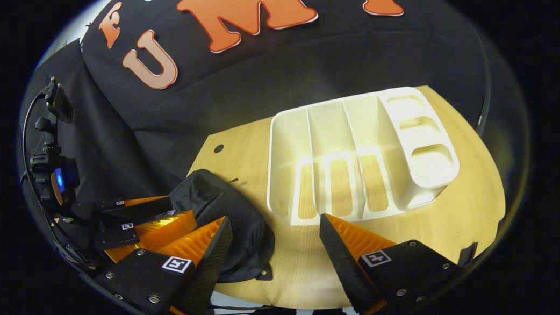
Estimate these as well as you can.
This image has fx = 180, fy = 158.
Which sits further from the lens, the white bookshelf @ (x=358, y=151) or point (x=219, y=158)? Point (x=219, y=158)
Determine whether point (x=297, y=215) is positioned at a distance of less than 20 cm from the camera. No
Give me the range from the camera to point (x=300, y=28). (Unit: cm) 35.3 cm
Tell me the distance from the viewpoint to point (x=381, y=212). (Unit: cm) 29.6 cm
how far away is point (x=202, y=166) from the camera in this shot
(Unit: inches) 27.8 in
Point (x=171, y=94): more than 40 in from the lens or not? No
